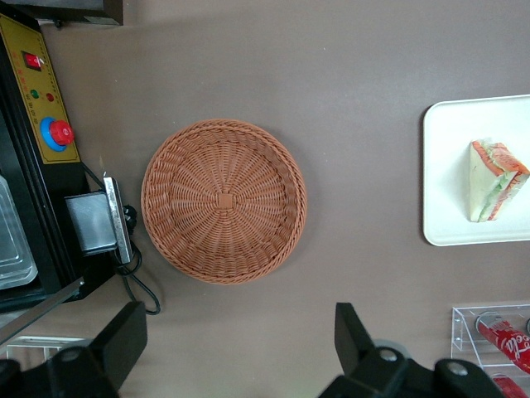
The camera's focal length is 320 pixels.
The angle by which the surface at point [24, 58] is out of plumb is 4°.
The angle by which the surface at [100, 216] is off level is 16°.
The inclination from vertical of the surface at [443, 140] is 89°.
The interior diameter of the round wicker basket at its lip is 27.3 centimetres.
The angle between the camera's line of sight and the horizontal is 80°.
